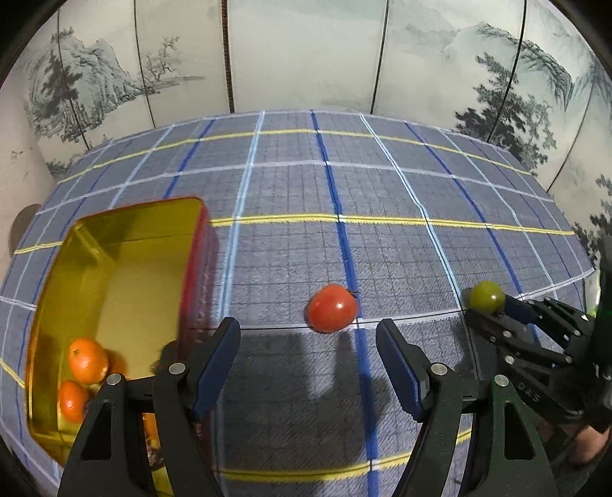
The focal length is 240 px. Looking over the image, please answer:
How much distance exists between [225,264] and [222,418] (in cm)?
12.7

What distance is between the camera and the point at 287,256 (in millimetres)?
204

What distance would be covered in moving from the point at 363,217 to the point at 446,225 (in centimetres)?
10.5

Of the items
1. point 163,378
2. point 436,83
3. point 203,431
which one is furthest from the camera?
point 436,83

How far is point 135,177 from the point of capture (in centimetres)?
28.1

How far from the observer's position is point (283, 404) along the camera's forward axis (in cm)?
13.3

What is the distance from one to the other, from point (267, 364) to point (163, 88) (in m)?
1.065

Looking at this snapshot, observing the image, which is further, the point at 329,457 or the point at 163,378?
the point at 329,457

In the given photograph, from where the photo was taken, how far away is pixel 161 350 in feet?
0.468

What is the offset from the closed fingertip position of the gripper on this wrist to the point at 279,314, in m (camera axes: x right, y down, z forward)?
(-0.020, 0.007, 0.042)

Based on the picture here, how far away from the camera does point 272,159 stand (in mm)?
298

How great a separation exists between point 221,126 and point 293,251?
1.090ft

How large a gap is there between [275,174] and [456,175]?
288 millimetres

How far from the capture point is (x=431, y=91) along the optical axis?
578mm

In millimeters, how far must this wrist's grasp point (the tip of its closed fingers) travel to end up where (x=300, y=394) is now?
56

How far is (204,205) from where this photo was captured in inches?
6.69

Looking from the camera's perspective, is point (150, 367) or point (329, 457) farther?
point (150, 367)

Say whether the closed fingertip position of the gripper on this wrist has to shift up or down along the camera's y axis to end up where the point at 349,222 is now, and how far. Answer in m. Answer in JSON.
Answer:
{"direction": "up", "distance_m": 0.071}

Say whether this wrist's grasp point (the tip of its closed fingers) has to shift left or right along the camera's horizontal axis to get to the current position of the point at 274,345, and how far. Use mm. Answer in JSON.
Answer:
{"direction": "left", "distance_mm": 23}

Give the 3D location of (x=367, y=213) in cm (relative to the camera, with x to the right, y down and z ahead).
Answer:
(6.5, -4.8, 24.0)

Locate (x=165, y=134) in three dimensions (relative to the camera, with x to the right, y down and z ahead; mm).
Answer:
(-292, -258, 372)

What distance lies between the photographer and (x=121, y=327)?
0.496ft

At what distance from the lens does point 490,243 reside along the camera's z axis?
0.743 feet

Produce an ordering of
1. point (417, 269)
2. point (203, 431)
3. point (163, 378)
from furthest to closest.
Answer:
point (417, 269)
point (203, 431)
point (163, 378)

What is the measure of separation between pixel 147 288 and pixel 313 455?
18.9 cm

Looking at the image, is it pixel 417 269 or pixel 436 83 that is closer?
pixel 417 269

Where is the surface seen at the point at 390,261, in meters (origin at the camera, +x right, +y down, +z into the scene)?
(0.077, 0.002, 0.205)
